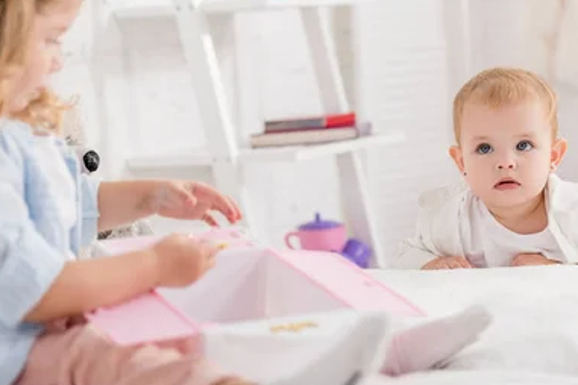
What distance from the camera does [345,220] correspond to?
3.50 metres

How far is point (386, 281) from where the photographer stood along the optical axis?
1958 millimetres

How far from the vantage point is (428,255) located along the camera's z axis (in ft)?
7.56

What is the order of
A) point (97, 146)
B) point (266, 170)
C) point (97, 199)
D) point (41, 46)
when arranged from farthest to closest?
point (266, 170) → point (97, 146) → point (97, 199) → point (41, 46)

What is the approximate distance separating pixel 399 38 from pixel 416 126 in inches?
10.8

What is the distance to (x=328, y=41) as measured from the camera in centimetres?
314

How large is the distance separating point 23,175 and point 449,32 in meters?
2.80

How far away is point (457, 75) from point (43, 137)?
269 centimetres

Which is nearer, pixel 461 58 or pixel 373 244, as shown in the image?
pixel 373 244

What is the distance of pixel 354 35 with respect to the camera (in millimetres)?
3620

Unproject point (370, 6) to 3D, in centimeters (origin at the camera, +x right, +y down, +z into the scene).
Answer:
(24, -54, 367)

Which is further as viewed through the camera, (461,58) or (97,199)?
(461,58)

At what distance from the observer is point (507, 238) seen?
7.30 ft

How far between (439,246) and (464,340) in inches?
35.1

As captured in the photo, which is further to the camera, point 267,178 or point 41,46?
point 267,178

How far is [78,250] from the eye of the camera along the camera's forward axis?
1.58 meters

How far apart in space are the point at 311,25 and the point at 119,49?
514 mm

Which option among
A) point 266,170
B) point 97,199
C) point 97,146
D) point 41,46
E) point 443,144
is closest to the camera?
point 41,46

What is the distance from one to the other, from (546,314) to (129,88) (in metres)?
1.56

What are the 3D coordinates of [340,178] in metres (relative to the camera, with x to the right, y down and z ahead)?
(0.13, -0.04, 3.23)

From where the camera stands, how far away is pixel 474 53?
4048 millimetres

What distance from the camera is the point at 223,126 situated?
2.75 metres

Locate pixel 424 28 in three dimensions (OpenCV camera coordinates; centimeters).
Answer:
(41, -50, 388)
